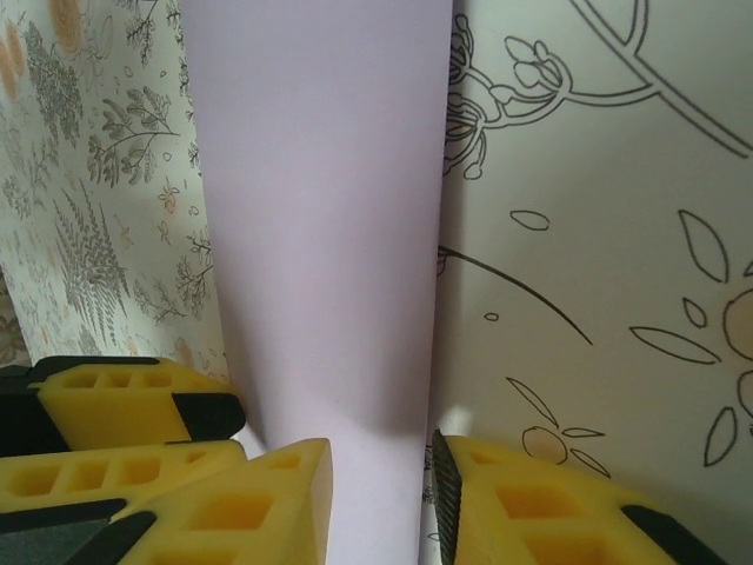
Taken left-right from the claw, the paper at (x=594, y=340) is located 33 mm to the right.
